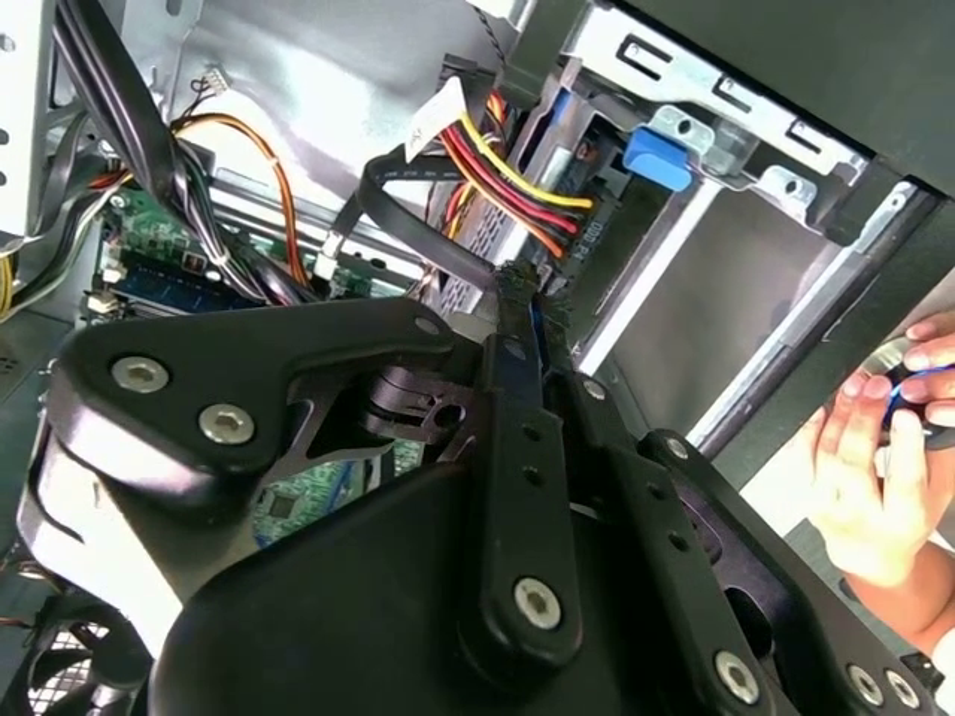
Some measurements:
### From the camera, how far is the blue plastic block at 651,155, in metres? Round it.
0.14

